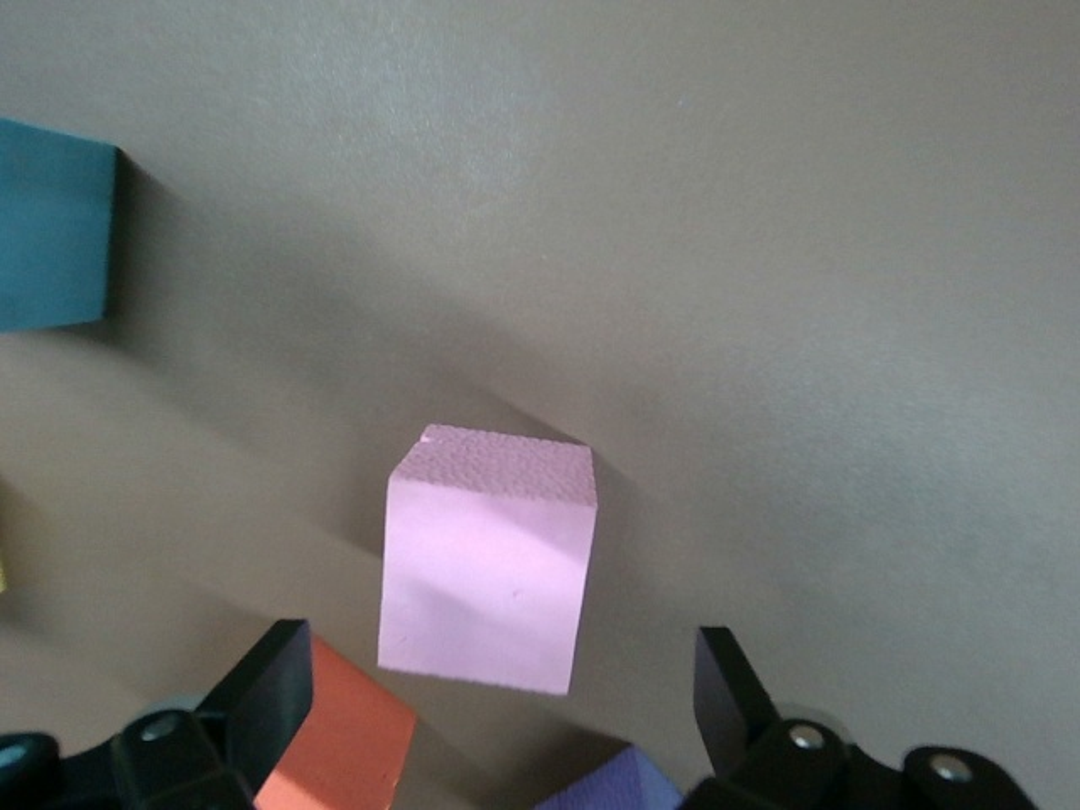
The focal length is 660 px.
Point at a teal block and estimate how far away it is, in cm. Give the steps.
Pixel: (56, 218)
Edge pixels: (64, 134), (64, 326)
Size in pixels = 326 − 134 = 192 px
Physical size ≈ 6.0 cm
Depth = focal length × physical size / size in pixels = 660 × 6.0 / 192 = 20.6 cm
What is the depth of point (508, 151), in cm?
21.6
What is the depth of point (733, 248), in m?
0.222
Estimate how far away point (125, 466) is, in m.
0.246
